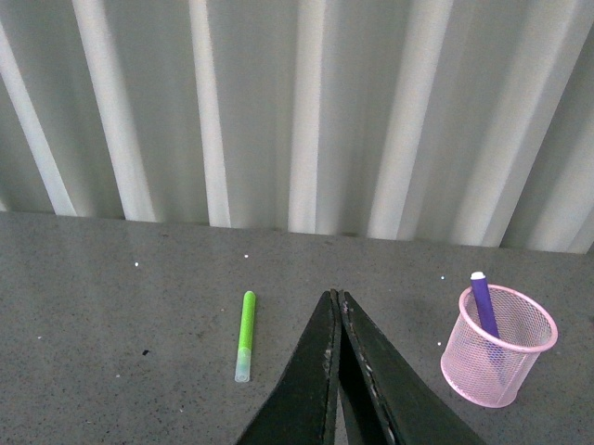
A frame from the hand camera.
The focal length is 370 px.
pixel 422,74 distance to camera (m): 0.50
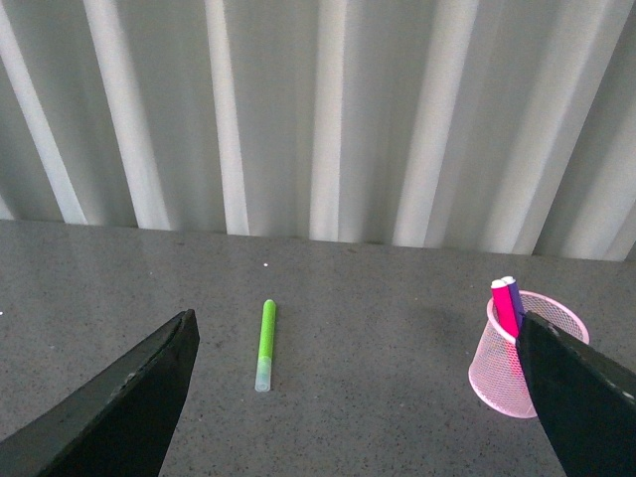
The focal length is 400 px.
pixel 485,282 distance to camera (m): 0.60
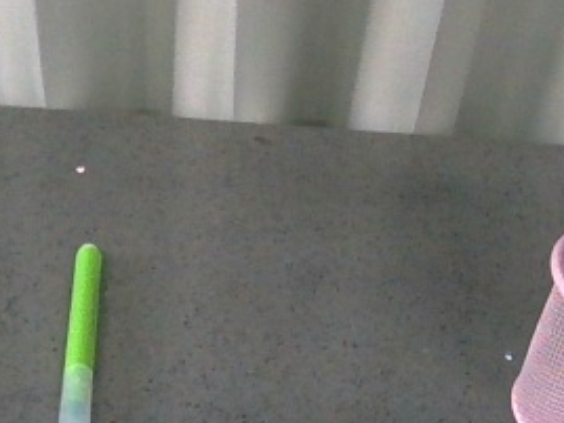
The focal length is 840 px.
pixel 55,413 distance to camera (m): 0.43
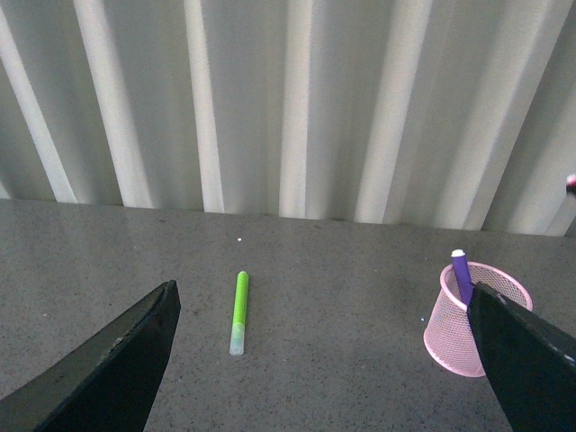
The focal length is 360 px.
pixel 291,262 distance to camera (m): 0.56
